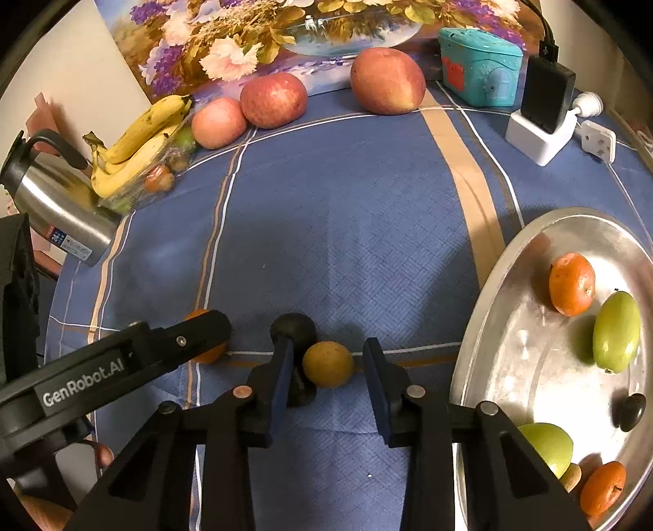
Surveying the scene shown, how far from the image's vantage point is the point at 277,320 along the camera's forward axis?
0.139 m

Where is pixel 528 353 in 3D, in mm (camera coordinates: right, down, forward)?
(118, 42, 105)

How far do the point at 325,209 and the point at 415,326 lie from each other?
103mm

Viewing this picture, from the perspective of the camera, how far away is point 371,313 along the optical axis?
0.142m

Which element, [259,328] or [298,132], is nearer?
[259,328]

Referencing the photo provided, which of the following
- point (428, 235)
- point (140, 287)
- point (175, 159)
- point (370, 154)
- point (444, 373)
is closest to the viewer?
point (444, 373)

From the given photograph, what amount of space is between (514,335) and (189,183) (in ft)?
1.127

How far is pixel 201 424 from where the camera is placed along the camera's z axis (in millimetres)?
65

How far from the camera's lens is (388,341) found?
0.133 metres

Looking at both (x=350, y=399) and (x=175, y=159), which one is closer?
(x=350, y=399)

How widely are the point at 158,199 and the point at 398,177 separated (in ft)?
0.983

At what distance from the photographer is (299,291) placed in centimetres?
16.0

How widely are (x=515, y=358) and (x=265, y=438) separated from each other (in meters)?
0.133

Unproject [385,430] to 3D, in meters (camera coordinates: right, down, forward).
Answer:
(0.020, 0.049, 0.069)

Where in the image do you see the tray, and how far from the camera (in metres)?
(510, 327), 0.112 metres

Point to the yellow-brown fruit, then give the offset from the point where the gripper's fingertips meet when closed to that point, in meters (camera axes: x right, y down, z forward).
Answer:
(327, 364), offset (0.000, 0.005, -0.010)

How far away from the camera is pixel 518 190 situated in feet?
0.445

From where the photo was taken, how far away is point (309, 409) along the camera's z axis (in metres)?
0.131

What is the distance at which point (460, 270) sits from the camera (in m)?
0.134
